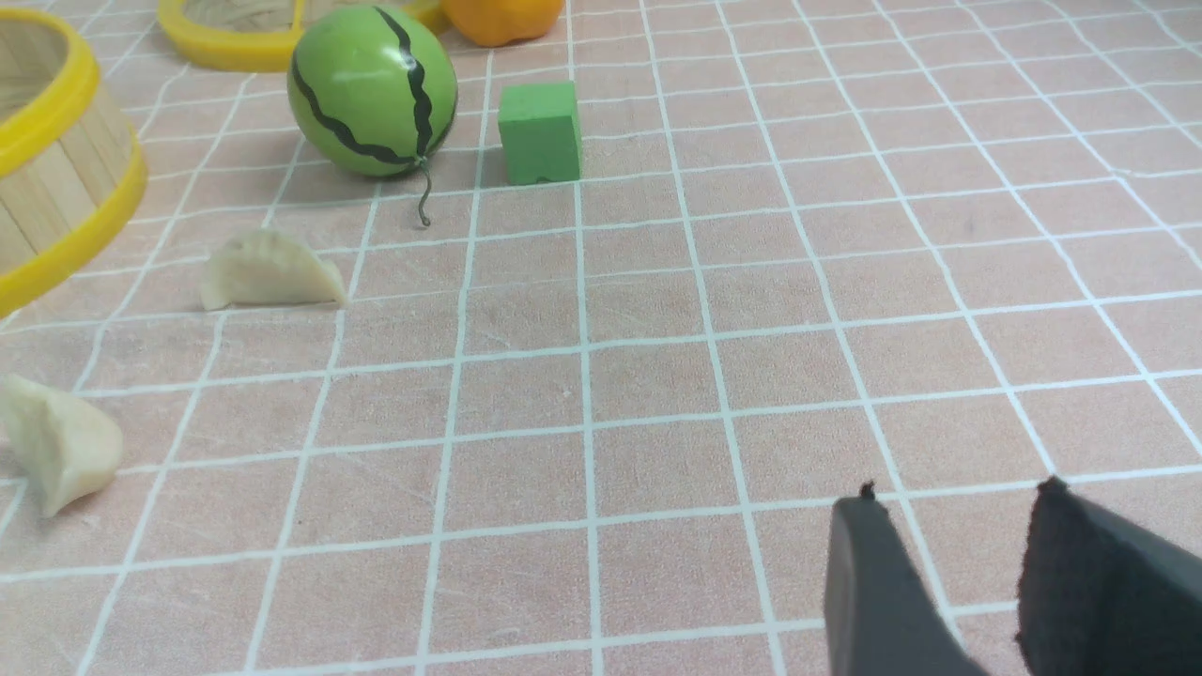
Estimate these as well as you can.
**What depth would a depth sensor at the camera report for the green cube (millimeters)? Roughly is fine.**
394 mm

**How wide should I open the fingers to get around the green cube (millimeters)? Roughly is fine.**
37 mm

